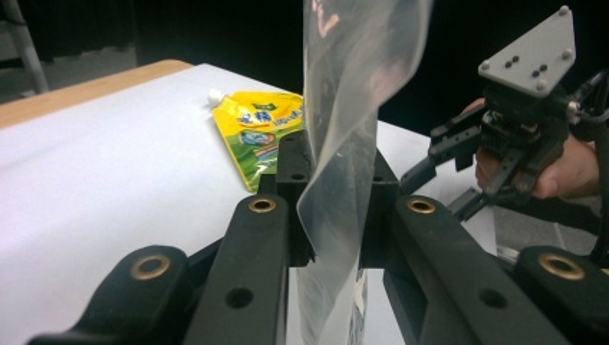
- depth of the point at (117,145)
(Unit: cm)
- It's about 33.6 centimeters away.
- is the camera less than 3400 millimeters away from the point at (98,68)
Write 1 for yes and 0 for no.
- 1
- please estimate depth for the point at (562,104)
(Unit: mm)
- The camera is 230 millimeters from the point at (562,104).
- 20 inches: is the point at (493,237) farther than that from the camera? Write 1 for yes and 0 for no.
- 0
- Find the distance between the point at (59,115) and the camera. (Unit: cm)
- 36.5 centimeters, roughly.
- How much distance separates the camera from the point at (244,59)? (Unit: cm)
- Close to 83.7 centimeters.
